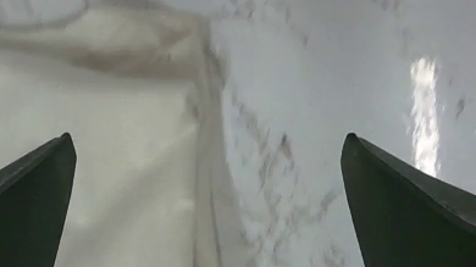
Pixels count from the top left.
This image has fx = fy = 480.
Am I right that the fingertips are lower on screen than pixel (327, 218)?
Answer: No.
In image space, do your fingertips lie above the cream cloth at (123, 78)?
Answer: No.
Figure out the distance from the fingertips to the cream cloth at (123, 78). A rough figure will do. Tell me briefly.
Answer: About 157 millimeters from the cream cloth.
